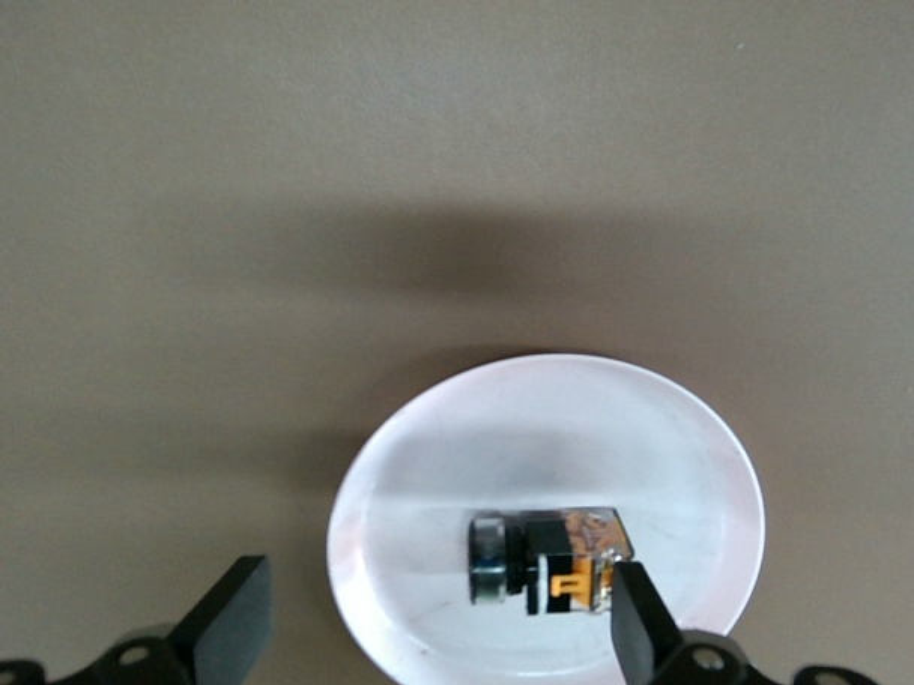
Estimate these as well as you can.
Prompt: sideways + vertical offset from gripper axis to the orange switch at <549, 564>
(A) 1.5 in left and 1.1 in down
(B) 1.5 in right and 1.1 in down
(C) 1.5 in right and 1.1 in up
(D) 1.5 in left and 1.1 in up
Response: B

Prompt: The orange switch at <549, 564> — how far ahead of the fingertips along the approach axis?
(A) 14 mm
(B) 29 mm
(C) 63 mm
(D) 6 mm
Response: C

